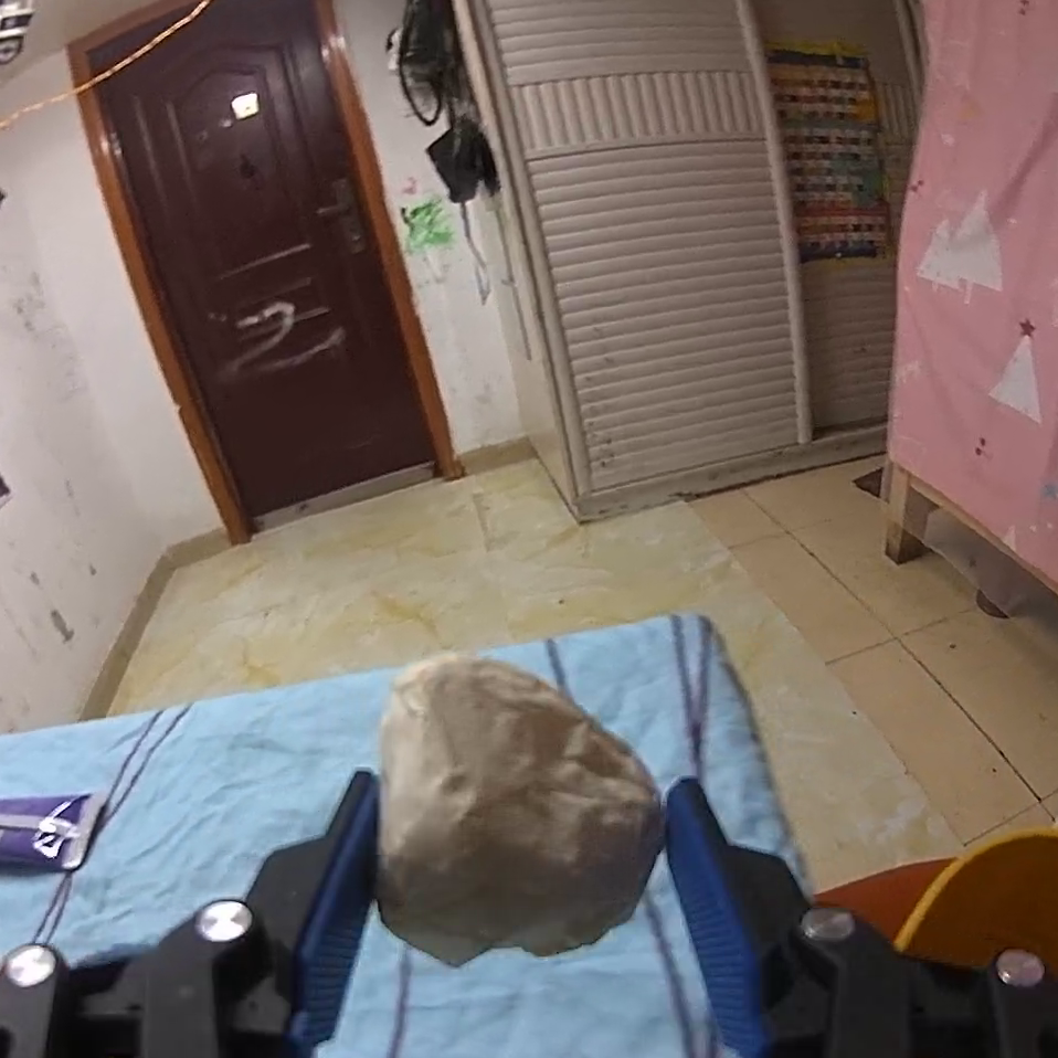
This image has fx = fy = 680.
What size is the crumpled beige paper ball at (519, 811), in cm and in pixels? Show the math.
Physical span ≈ 4.9 cm
Edge pixels: (515, 949), (524, 669)
Span in pixels = √((524 - 515)² + (949 - 669)²) = 280 px
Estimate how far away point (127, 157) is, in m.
1.572
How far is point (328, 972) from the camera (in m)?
0.080
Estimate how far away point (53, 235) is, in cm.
159.9
